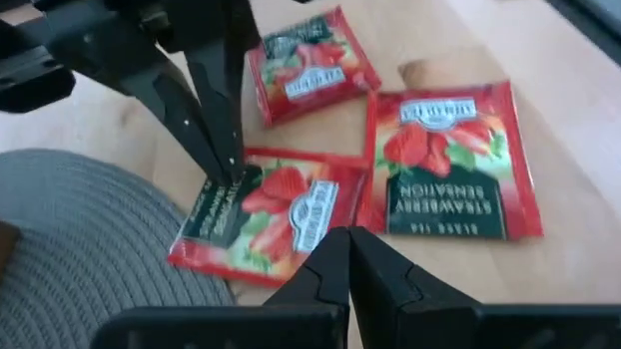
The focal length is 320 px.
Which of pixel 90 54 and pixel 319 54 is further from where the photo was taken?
pixel 319 54

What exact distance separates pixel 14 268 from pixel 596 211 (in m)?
0.260

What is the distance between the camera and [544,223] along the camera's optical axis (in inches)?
4.65

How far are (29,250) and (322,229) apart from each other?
15.4cm

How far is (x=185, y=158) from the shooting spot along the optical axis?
17.8cm

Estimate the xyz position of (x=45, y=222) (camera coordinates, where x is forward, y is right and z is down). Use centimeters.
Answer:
(17.4, -14.3, 2.6)

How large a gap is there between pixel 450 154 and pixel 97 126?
0.701ft

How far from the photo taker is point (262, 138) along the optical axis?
0.173 m

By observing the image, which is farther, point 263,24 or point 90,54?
point 263,24

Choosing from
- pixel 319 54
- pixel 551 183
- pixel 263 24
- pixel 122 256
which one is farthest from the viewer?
pixel 263 24

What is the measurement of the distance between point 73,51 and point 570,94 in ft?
0.702

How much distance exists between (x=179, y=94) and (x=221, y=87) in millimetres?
18

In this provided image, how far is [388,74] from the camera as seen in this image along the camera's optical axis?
0.176 metres

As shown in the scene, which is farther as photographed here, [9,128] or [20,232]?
[9,128]

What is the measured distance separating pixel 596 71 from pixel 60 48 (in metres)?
0.233

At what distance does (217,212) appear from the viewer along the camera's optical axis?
153 mm

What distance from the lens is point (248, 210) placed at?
150 mm

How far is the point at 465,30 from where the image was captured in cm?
18.2

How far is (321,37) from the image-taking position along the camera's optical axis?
0.653 feet

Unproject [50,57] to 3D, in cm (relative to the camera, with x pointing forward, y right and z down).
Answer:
(14.1, -11.3, -5.1)

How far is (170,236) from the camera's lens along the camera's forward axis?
5.97 inches

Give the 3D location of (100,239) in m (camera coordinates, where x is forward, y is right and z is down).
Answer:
(0.160, -0.104, 0.032)

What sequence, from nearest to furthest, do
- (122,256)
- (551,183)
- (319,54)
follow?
(551,183) → (122,256) → (319,54)
